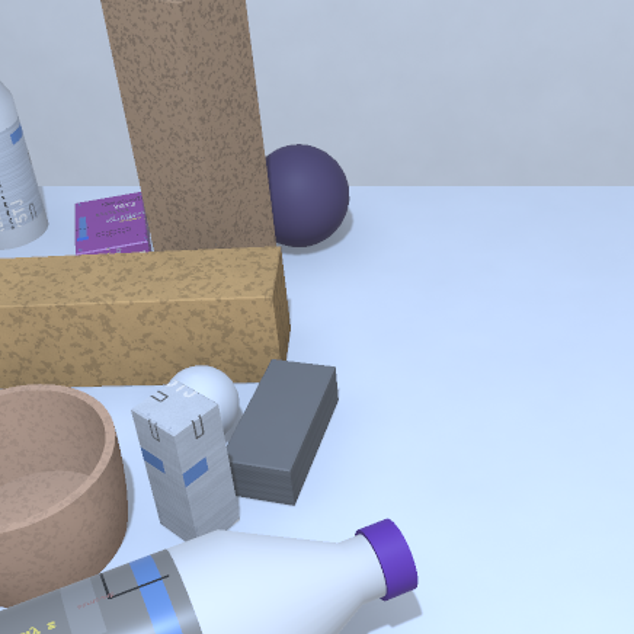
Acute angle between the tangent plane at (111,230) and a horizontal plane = 0°
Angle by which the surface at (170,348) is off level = 90°
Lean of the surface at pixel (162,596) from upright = 81°
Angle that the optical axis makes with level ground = 36°
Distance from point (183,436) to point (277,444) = 3 in
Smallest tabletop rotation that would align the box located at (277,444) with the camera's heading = 20°
